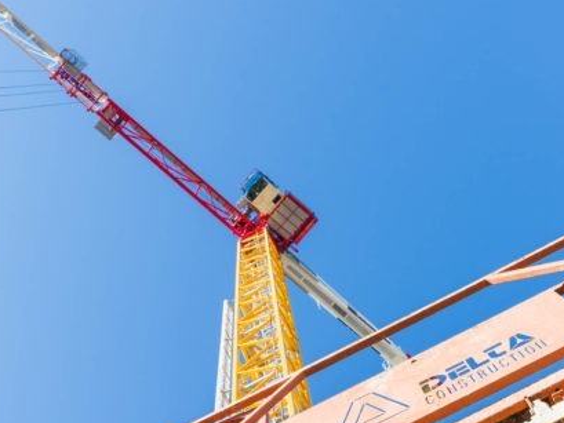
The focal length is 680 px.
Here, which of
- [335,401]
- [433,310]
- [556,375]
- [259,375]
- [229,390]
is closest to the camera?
[556,375]

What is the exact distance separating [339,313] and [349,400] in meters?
26.2

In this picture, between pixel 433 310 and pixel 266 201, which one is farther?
pixel 266 201

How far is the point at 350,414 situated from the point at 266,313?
48.1ft

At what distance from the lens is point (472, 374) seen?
456 centimetres

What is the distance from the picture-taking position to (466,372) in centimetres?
459

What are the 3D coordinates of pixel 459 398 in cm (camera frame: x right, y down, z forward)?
(117, 123, 439)

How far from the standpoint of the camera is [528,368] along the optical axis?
14.3 feet

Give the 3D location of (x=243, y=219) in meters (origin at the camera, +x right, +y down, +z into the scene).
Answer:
(-1.67, 0.38, 29.50)

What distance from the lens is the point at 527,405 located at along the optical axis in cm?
401

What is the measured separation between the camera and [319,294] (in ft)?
102

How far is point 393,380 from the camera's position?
4.93 m

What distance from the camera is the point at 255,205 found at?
29.6m

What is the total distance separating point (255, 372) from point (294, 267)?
13.9m

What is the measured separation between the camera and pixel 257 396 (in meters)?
5.97

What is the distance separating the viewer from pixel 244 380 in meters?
17.0

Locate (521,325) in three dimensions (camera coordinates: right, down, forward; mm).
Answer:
(1694, 810, 4749)

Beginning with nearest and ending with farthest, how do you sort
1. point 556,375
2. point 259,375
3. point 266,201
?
point 556,375, point 259,375, point 266,201

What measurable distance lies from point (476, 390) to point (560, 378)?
56 centimetres

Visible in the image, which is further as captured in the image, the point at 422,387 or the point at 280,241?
the point at 280,241

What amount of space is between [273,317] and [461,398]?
46.7 feet

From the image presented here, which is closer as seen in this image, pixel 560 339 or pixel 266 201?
pixel 560 339

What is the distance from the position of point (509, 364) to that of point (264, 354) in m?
12.7
